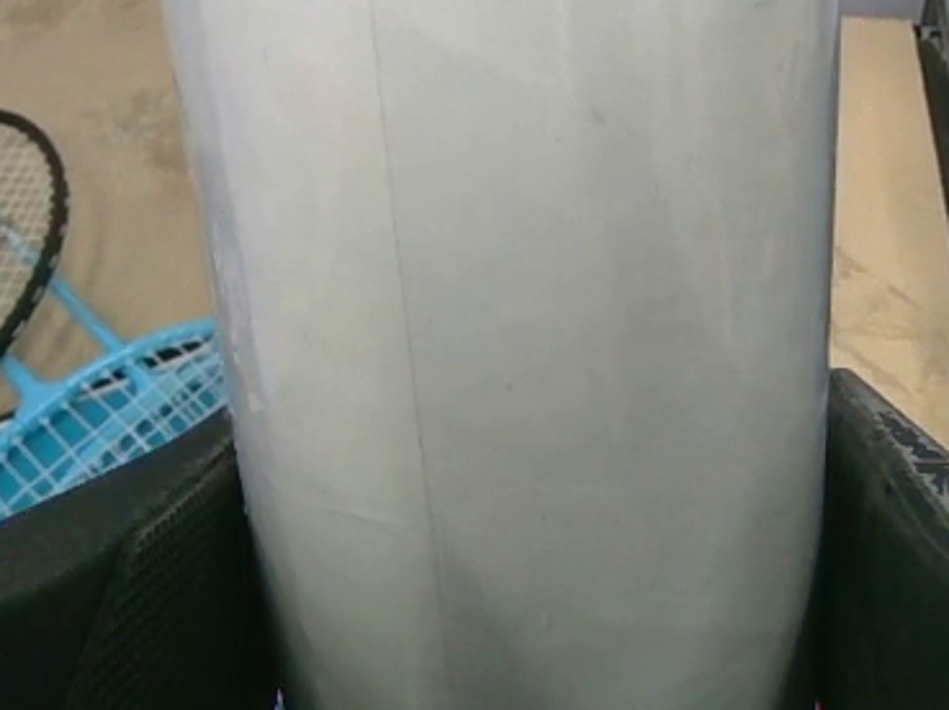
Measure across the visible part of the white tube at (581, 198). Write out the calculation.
True span ≈ 5.0 cm
Edges: (204, 198), (829, 198)
Span in the image = 829 − 204 = 625 px
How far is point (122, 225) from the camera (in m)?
0.547
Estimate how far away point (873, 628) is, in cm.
9.9
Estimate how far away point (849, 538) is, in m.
0.106
